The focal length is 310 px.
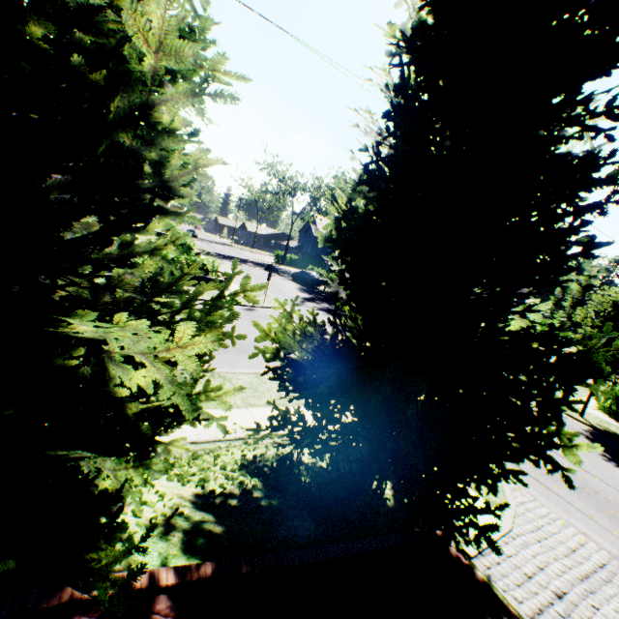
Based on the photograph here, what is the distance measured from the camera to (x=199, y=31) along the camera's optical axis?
234 centimetres

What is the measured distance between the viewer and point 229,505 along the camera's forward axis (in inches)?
177

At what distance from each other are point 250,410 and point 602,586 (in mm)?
7323

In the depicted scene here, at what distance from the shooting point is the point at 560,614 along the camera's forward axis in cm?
468

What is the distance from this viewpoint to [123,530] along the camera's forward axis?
2.14 meters

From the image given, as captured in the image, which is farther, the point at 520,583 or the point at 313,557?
the point at 520,583

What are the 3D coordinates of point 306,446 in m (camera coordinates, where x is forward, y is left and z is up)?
(5.81, 0.06, -2.57)

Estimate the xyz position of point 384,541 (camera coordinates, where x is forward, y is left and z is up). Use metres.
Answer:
(4.75, -1.15, -3.55)

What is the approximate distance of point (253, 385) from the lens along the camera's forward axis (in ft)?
29.7

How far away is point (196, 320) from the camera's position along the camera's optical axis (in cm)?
288

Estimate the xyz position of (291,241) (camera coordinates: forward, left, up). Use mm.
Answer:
(79188, 4578, 17446)

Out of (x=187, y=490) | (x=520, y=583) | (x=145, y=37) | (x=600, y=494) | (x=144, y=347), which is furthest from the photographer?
(x=600, y=494)

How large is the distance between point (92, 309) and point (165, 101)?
1.71 meters

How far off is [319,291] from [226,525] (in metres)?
30.6

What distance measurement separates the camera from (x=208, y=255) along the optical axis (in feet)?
128

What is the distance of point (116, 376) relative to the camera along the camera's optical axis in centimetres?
237

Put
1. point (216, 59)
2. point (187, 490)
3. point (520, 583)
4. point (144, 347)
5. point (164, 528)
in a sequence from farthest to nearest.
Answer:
point (520, 583)
point (187, 490)
point (164, 528)
point (216, 59)
point (144, 347)

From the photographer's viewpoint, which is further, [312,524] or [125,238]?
[312,524]

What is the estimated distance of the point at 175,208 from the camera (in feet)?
9.74

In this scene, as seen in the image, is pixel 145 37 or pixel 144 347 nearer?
pixel 145 37

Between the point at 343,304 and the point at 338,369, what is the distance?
198 centimetres

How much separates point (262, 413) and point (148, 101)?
699cm

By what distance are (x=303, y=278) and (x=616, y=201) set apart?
109 feet
